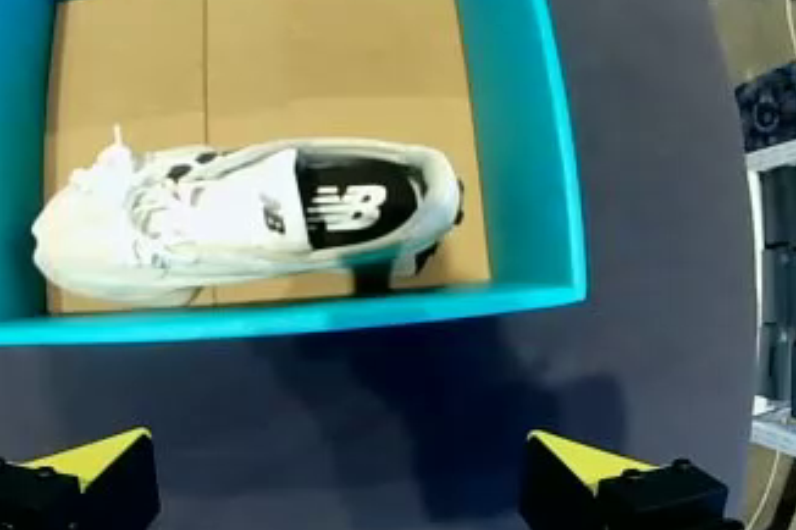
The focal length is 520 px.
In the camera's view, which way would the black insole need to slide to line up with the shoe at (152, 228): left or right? left
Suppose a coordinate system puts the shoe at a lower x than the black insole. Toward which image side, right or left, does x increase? right
